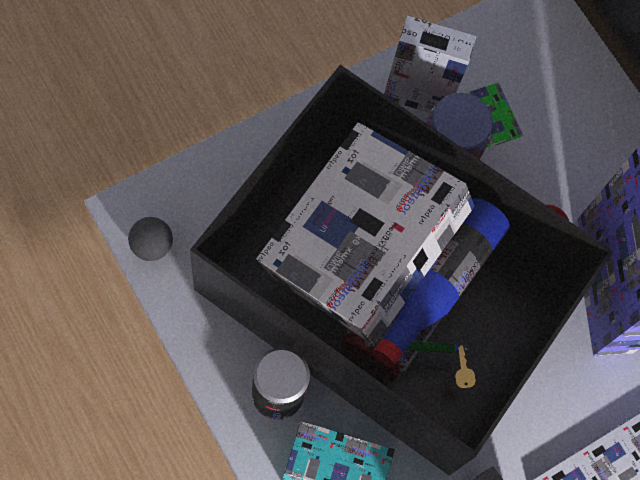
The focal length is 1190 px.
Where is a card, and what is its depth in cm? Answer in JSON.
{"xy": [500, 114], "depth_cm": 163.8}
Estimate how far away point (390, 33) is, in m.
2.65
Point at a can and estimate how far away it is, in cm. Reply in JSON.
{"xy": [280, 383], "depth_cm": 137.6}
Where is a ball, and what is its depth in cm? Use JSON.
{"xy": [150, 239], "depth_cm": 148.9}
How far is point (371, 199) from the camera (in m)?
1.38
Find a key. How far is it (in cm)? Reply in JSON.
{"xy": [464, 372], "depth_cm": 146.0}
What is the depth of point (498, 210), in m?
1.44
